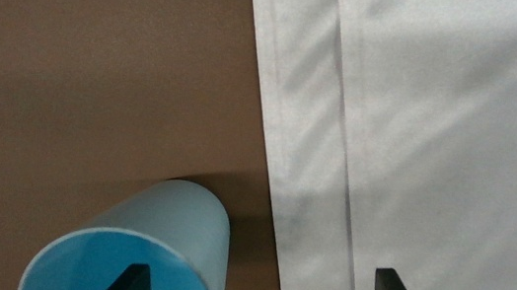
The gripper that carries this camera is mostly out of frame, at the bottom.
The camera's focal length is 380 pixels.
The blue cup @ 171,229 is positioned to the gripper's left.
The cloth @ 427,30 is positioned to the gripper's right.
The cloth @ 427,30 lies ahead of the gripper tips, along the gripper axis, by 1.5 inches.
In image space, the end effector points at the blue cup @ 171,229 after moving up.
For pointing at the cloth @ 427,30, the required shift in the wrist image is up.
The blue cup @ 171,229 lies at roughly 5.9 inches from the camera.
